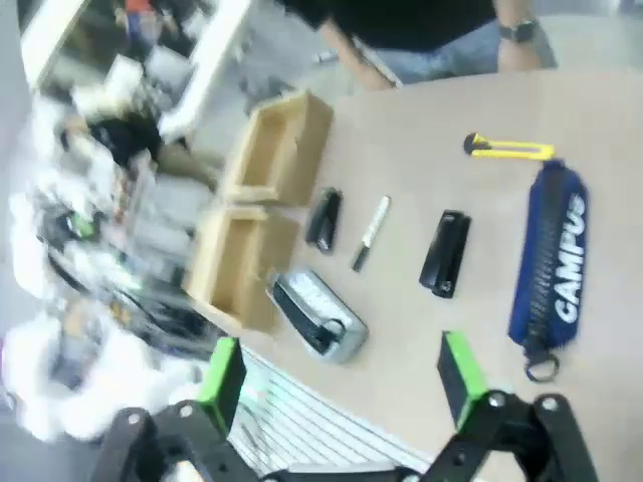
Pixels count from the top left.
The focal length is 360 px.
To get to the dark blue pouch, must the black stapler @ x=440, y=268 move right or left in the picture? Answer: right
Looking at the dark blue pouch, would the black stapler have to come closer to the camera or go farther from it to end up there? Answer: closer
